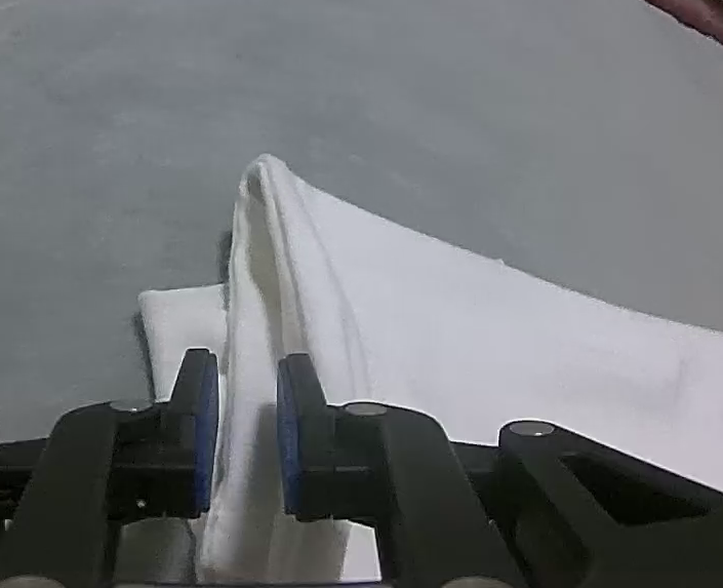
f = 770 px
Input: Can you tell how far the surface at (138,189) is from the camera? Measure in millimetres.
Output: 230
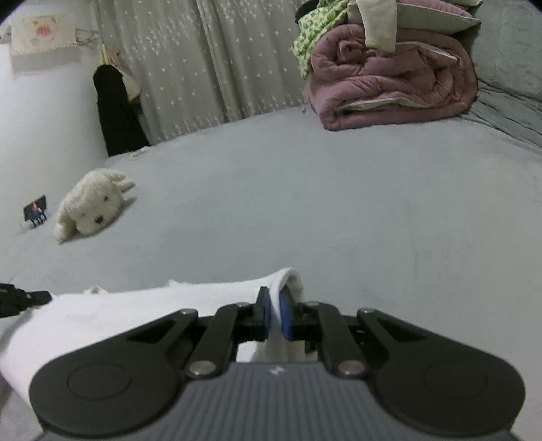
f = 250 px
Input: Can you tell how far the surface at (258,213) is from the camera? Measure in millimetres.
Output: 327
